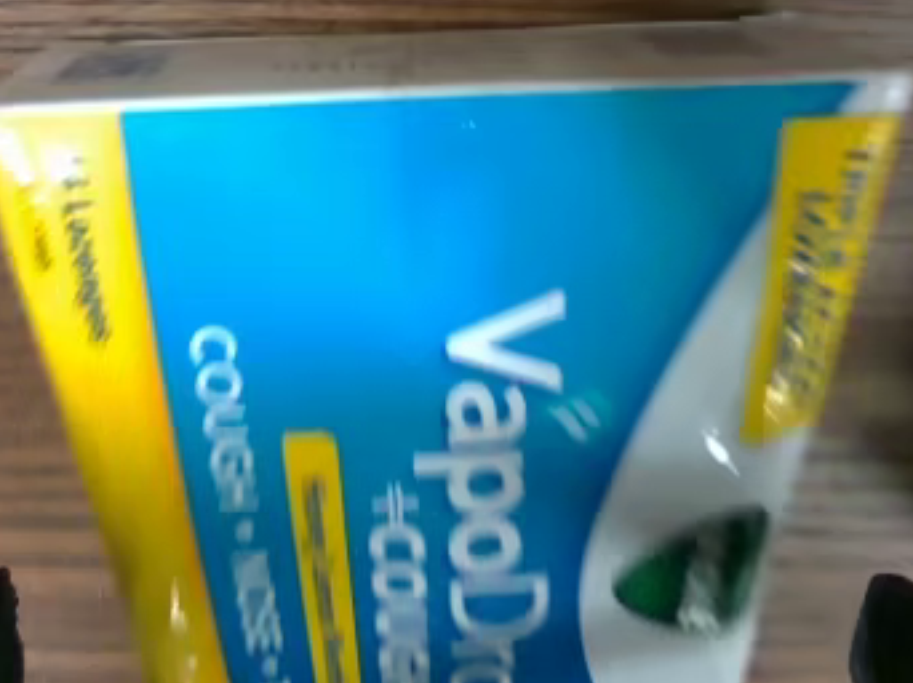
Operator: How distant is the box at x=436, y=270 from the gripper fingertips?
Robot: 4.1 centimetres
